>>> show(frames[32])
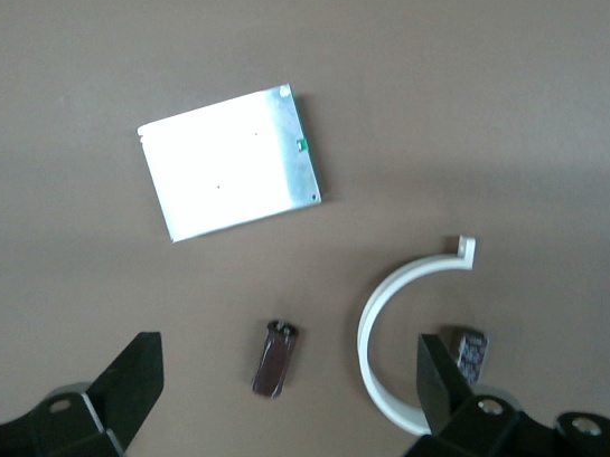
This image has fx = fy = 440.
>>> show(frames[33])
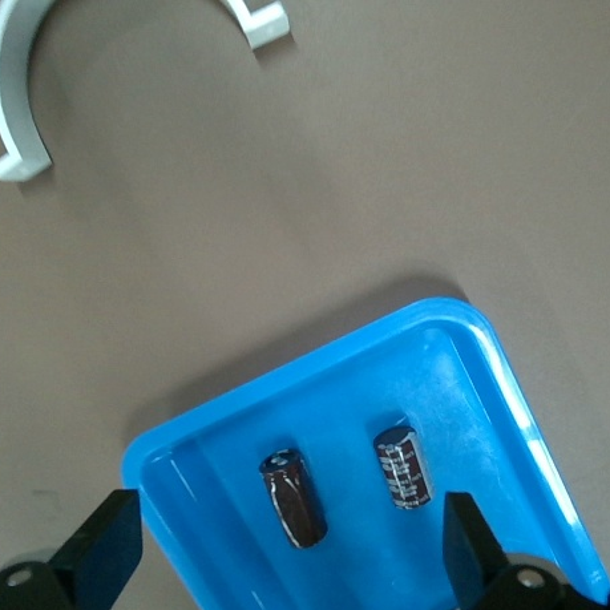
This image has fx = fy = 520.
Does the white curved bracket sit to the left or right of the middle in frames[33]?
left
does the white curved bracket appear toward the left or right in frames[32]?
right
